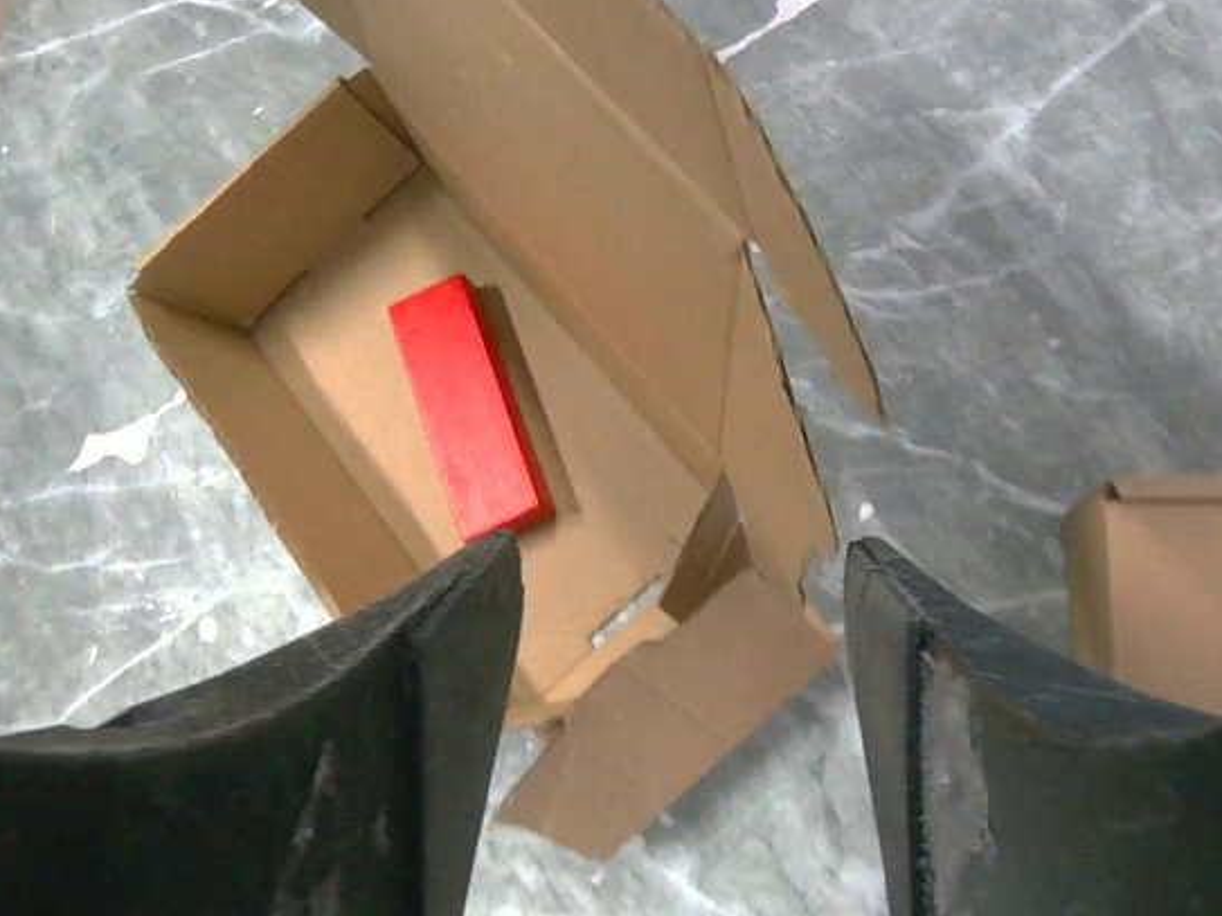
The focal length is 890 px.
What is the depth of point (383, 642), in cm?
9.5
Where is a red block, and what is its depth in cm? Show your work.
Pixel: (471, 417)
Endpoints: (425, 424), (512, 395)
Span in the image = √((512 - 425)² + (424 - 395)²) = 92 px
True span ≈ 3.0 cm
Depth = focal length × true span / span in the image = 890 × 3.0 / 92 = 29.0 cm
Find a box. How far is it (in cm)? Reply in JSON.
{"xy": [572, 88], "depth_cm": 15.4}
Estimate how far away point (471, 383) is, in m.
0.282
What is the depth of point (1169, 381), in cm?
25.6
